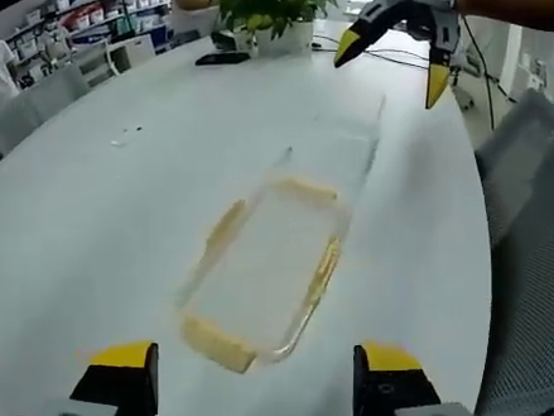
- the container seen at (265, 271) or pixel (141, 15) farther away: pixel (141, 15)
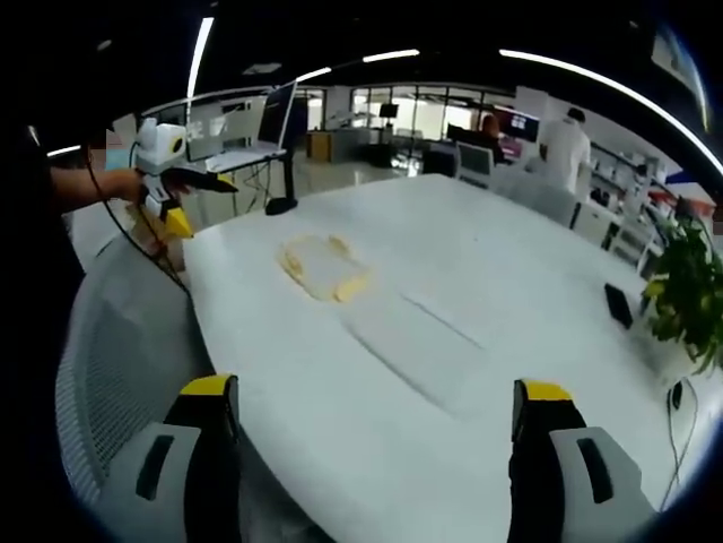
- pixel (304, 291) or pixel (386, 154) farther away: pixel (386, 154)
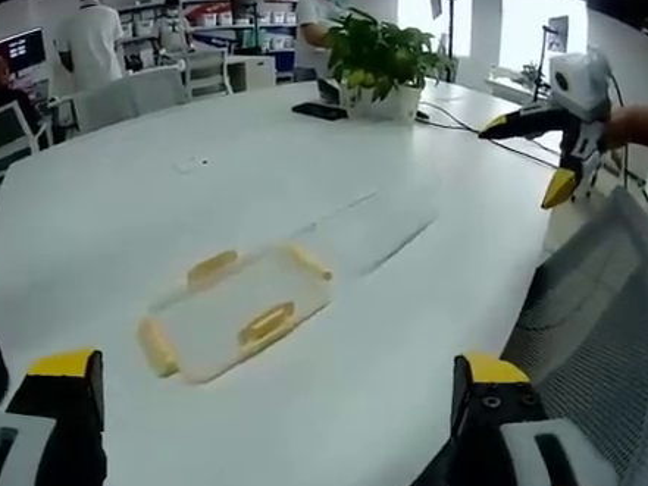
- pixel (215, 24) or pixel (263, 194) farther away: pixel (215, 24)
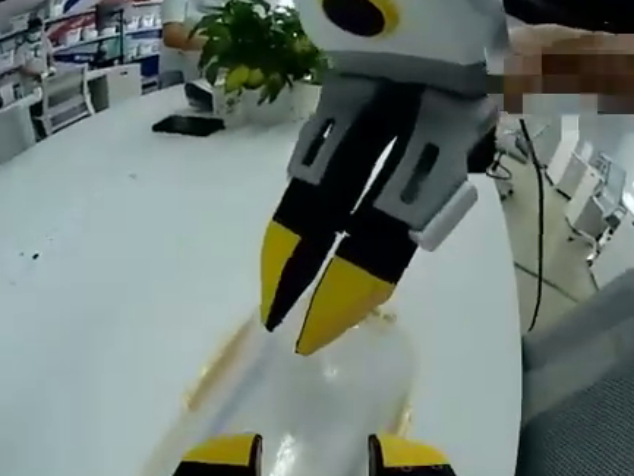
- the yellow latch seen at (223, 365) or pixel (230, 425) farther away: yellow latch seen at (223, 365)
